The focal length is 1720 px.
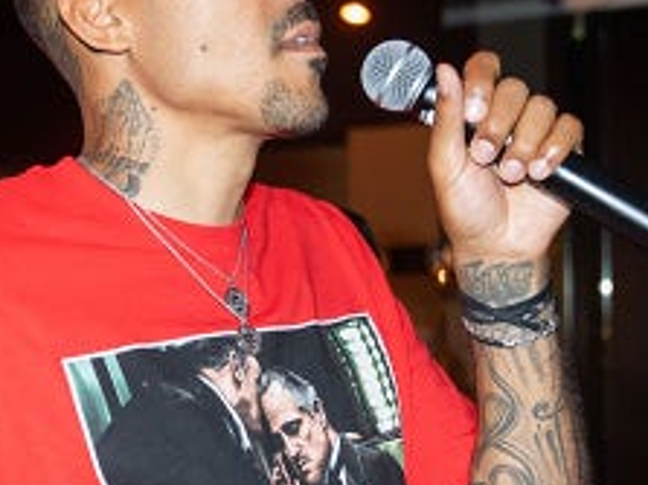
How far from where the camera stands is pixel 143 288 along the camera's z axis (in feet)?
4.27

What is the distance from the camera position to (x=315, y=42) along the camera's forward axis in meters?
1.36

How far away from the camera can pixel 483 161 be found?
1330 mm

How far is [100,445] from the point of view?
47.7 inches

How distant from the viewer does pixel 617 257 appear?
4049 millimetres

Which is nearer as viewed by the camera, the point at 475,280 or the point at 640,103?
the point at 475,280

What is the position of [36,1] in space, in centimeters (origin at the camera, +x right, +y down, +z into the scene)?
(-24, -20, 144)

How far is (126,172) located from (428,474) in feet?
1.23

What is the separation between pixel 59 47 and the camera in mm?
1434

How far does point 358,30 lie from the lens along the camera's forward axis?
4.68 metres

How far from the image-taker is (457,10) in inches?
173

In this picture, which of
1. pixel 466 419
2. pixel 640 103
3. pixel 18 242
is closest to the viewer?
pixel 18 242

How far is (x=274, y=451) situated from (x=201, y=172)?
0.77 ft

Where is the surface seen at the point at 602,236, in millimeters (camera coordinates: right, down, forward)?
(649, -12, 4099)

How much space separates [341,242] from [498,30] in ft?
9.50

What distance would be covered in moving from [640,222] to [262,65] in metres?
0.31

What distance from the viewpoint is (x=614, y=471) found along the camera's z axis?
14.9ft

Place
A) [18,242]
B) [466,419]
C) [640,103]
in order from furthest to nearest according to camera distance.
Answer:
[640,103] > [466,419] > [18,242]

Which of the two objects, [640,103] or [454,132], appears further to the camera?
[640,103]

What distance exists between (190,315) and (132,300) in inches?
1.9

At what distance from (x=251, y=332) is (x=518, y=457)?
26 centimetres

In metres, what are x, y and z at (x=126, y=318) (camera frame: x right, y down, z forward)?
(-0.15, 0.06, 1.27)

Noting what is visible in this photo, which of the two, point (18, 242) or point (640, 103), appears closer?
point (18, 242)
